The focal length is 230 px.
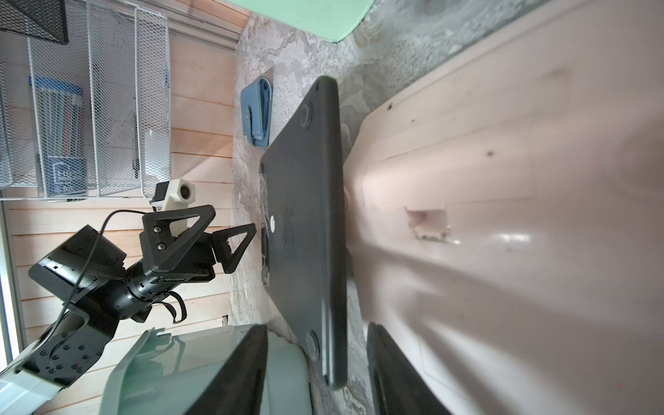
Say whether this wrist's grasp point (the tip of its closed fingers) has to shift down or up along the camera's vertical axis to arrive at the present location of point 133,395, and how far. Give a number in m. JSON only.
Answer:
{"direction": "down", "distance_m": 0.068}

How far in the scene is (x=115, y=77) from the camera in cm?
43.5

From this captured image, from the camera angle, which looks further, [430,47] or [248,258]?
[248,258]

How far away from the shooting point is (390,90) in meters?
0.131

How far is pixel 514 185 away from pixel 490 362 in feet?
0.166

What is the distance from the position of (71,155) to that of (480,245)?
2.058 feet

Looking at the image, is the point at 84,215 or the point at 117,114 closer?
the point at 117,114

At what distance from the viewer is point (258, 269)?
38.5 cm

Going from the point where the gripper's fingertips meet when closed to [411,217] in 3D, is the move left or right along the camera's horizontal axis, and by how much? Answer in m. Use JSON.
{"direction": "right", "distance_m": 0.032}

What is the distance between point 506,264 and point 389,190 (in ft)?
0.132

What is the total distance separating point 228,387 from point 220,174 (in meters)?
0.622

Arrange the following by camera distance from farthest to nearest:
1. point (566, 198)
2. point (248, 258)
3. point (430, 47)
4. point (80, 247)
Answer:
1. point (248, 258)
2. point (80, 247)
3. point (430, 47)
4. point (566, 198)

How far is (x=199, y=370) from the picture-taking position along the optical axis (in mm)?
183

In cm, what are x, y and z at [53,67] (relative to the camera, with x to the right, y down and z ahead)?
(-43.6, -21.0, 38.1)

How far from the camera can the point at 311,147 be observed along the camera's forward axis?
10.7 cm

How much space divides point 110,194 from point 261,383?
57.5cm

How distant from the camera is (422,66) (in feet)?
0.370

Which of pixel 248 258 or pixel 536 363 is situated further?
pixel 248 258

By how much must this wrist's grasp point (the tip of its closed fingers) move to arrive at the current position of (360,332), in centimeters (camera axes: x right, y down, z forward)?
(2.8, 3.0, 6.0)

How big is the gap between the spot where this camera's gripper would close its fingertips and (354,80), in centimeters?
14.6

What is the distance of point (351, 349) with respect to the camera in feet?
0.540

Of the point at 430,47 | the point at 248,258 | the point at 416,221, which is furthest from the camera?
the point at 248,258

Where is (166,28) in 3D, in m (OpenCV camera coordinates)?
(-0.290, -0.314, 0.441)

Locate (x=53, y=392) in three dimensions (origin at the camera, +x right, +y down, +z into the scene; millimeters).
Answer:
(-317, 210, 276)

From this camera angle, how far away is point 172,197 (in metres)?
0.295

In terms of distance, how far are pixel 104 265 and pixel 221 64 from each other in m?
0.488

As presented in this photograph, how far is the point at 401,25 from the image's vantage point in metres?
0.123
